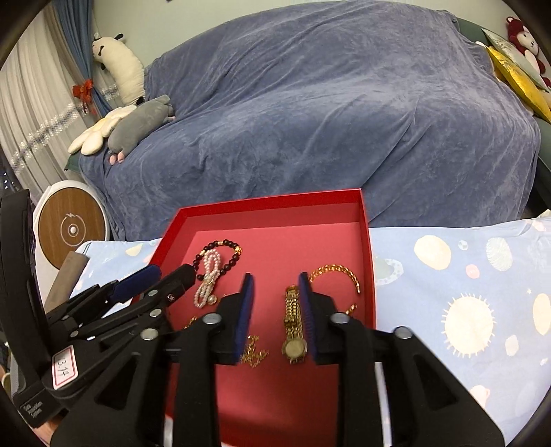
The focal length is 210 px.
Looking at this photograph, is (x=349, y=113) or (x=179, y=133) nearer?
(x=349, y=113)

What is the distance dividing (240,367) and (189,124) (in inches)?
35.54

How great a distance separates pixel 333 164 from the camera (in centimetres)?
57.7

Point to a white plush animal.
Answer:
(120,71)

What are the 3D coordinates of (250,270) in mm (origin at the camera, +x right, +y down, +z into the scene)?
(-28, 53, 235)

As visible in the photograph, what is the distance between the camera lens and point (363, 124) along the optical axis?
0.501 meters

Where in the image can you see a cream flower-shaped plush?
[95, 134]

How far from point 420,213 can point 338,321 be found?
2.150ft

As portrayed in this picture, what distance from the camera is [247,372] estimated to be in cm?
15.5

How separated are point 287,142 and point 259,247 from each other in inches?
16.72

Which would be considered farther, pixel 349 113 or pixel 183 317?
pixel 349 113

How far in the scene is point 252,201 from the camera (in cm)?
24.4

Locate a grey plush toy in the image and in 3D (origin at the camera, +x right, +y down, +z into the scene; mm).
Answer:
(137, 126), at (-704, -497, 832)

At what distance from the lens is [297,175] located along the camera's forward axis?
2.042 feet

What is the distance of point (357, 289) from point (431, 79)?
88.9 cm

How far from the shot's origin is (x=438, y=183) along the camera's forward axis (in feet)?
1.645

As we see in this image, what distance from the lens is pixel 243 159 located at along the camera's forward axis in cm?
63.7

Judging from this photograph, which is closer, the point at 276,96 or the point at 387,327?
the point at 387,327

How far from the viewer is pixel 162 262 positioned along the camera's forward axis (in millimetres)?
239

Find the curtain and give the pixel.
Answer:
[30, 103]

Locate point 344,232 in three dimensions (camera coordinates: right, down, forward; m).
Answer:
(0.077, 0.011, 0.230)
